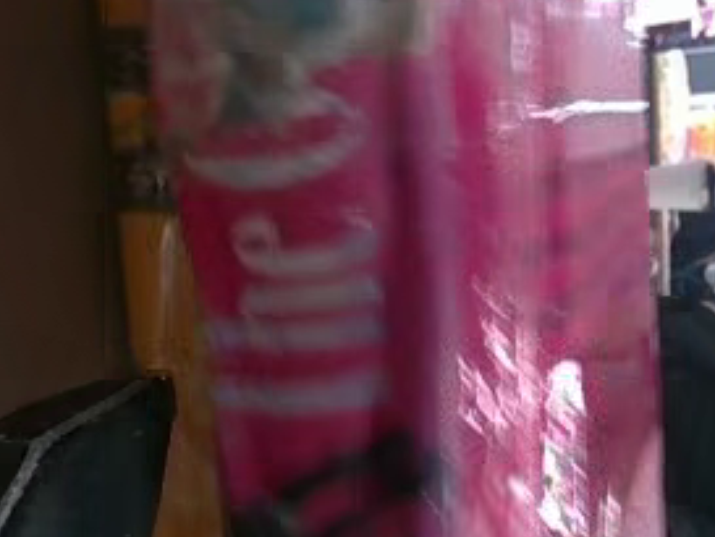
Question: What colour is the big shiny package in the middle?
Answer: It is bright pink.

Question: If I'm looking through this camera, how far away is pixel column 323, row 399? In centimeters, please. Round it. Spell it out.
Answer: nine centimetres

Question: How far does the camera sit from the spot at column 417, row 368? In centimeters, please. Round it. Spell it out.
Answer: eight centimetres

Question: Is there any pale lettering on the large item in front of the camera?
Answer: Yes, blurry pale lettering

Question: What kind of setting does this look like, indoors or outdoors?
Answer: Indoors, in a cluttered spot

